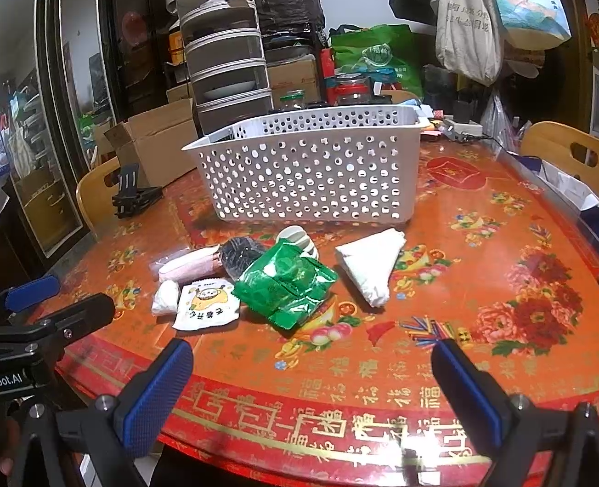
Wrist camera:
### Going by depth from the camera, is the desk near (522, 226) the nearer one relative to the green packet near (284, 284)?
No.

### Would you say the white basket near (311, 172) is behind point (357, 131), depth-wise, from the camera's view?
Yes.

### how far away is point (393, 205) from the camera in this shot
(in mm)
Around 303 mm.

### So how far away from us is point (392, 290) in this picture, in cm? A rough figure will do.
Around 24 cm.

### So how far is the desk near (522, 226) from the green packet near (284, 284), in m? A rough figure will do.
Around 0.31 m.

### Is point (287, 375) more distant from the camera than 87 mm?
Yes.

